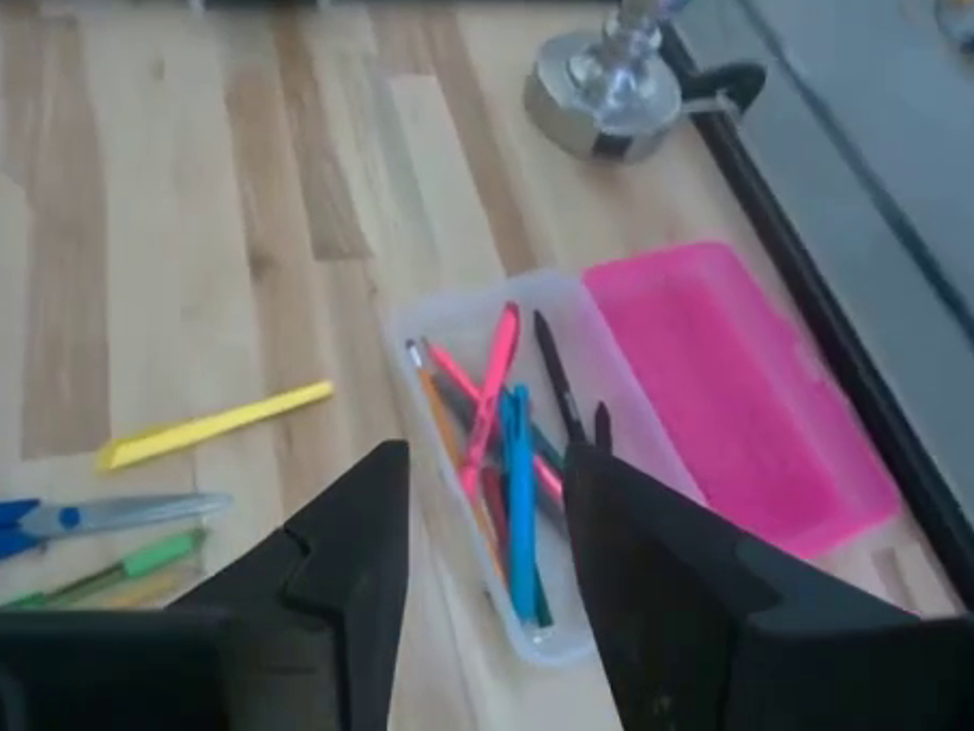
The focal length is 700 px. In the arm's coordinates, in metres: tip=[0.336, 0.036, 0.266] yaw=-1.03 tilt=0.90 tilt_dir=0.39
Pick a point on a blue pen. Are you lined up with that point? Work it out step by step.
Blue pen: pixel (514, 400)
Going straight down, the gripper lands at: (341, 664)
Error right in the image ≈ 0.093 m
Error up in the image ≈ 0.145 m
Image right, in the arm's axes = (cos(yaw), sin(yaw)) = (cos(-1.03), sin(-1.03)) = (0.515, -0.857)
Image up, in the arm's axes = (-sin(yaw), cos(yaw)) = (0.857, 0.515)
Move = error right × image right + error up × image up = 0.093 × (0.515, -0.857) + 0.145 × (0.857, 0.515) = (0.172, -0.005) m
Goal = tip + move = (0.336, 0.036) + (0.172, -0.005) = (0.508, 0.031) m
Distance to move = √(0.172² + (-0.005)²) = 0.172 m
Lined up (within 0.02 m)? 0.172 ≥ 0.02, so no
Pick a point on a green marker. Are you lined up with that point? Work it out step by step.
Green marker: pixel (155, 555)
Going straight down, the gripper lands at: (341, 664)
Error right in the image ≈ -0.098 m
Error up in the image ≈ 0.050 m
Image right, in the arm's axes = (cos(yaw), sin(yaw)) = (cos(-1.03), sin(-1.03)) = (0.515, -0.857)
Image up, in the arm's axes = (-sin(yaw), cos(yaw)) = (0.857, 0.515)
Move = error right × image right + error up × image up = -0.098 × (0.515, -0.857) + 0.050 × (0.857, 0.515) = (-0.008, 0.110) m
Goal = tip + move = (0.336, 0.036) + (-0.008, 0.110) = (0.328, 0.146) m
Distance to move = √((-0.008)² + 0.110²) = 0.110 m
Lined up (within 0.02 m)? 0.110 ≥ 0.02, so no
